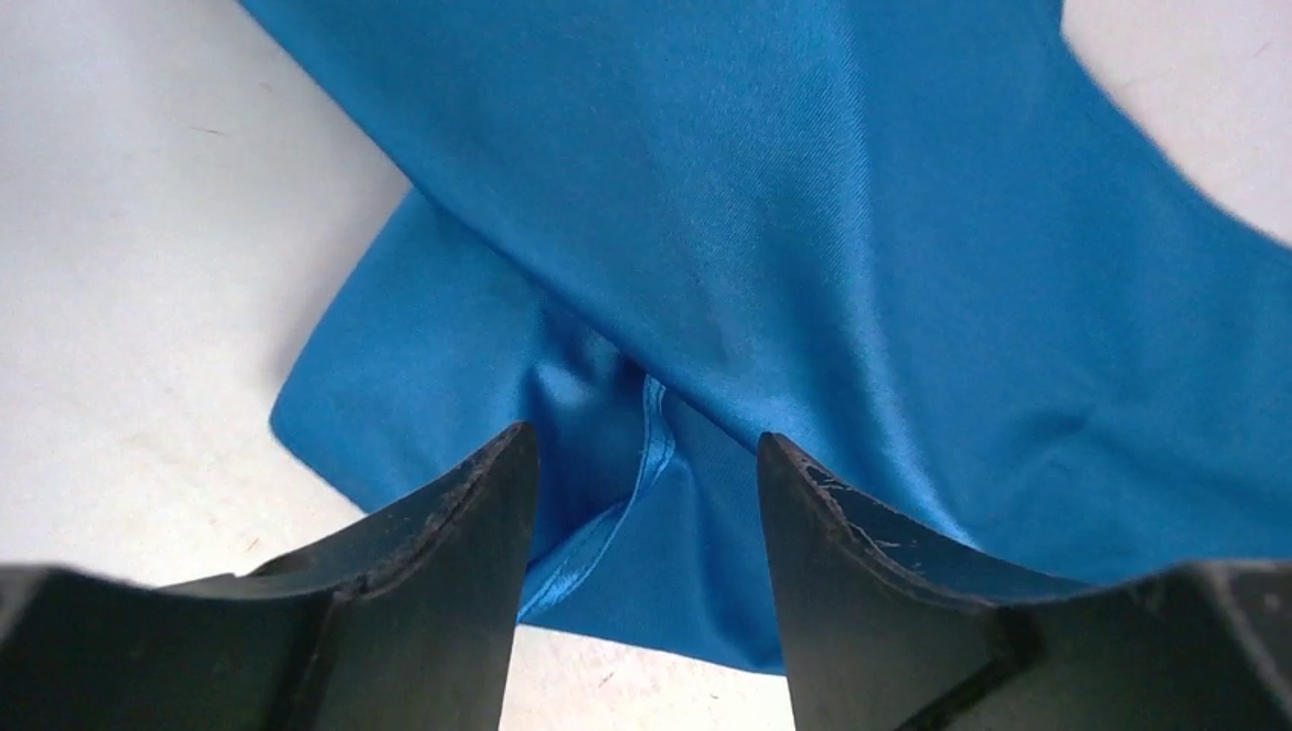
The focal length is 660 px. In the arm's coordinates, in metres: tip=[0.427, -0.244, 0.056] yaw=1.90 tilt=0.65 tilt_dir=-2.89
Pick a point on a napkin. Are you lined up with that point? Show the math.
Napkin: at (793, 229)
Where the gripper would land if it went straight down: (636, 399)
Gap right in the picture ≈ 0.041 m
Gap up in the picture ≈ 0.047 m
Picture right, in the arm's axes = (cos(yaw), sin(yaw)) = (cos(1.90), sin(1.90)) = (-0.323, 0.946)
Picture up, in the arm's axes = (-sin(yaw), cos(yaw)) = (-0.946, -0.323)
Move = gap right · picture right + gap up · picture up = 0.041 · (-0.323, 0.946) + 0.047 · (-0.946, -0.323) = (-0.058, 0.024) m
Target = tip + move = (0.427, -0.244) + (-0.058, 0.024) = (0.369, -0.220) m
Length of the move = √((-0.058)² + 0.024²) = 0.063 m
Lined up (within 0.02 m)? 0.063 ≥ 0.02, so no
